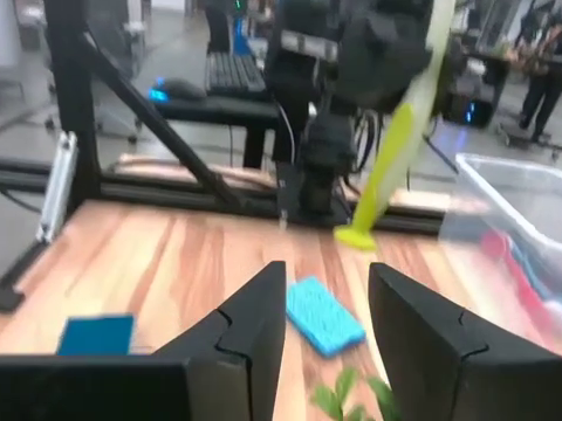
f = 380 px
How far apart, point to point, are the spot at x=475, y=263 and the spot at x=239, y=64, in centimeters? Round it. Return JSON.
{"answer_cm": 92}
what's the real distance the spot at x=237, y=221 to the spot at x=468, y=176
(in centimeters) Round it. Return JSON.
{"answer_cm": 36}
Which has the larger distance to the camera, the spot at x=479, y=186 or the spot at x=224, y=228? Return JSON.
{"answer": "spot at x=224, y=228"}
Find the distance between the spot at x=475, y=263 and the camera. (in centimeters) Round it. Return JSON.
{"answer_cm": 54}
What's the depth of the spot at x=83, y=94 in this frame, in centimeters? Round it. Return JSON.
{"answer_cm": 53}
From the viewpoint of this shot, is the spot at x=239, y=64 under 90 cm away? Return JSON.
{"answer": false}
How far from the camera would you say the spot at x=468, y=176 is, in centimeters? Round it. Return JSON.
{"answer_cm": 54}
